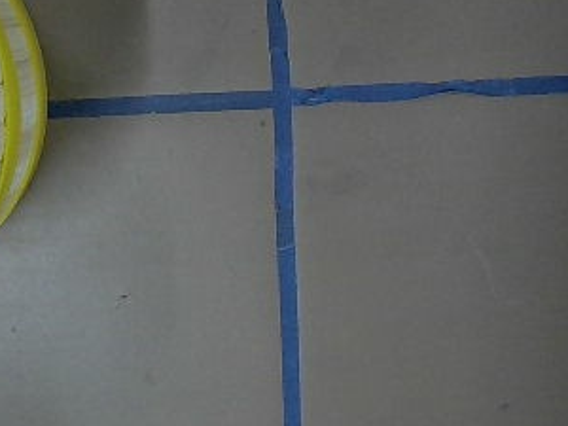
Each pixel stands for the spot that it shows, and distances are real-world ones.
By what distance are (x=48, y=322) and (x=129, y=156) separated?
109 millimetres

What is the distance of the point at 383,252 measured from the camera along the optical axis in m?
0.497

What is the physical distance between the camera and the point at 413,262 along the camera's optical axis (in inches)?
19.63

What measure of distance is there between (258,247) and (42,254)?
12.1cm

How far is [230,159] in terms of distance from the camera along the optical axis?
1.577 feet

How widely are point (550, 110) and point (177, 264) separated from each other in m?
0.221

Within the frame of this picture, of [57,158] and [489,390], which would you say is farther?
[489,390]

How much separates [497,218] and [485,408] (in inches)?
4.49

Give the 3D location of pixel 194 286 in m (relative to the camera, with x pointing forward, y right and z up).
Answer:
(0.499, -0.051, -0.042)

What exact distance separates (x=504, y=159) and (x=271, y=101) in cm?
13.1

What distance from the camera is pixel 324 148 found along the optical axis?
0.480 meters

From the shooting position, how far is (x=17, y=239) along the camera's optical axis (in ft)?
1.606

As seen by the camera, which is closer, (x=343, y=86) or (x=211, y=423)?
(x=343, y=86)

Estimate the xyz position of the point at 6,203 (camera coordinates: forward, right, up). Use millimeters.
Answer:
(441, -140, 5)

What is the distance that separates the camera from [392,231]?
0.494 metres

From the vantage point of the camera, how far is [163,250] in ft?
1.618

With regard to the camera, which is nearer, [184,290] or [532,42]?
[532,42]

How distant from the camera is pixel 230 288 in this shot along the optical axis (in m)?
0.500

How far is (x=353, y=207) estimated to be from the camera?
48.9cm

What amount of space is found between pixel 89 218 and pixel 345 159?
145 millimetres

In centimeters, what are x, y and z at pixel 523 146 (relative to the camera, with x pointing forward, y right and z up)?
(48.3, 13.0, 3.6)
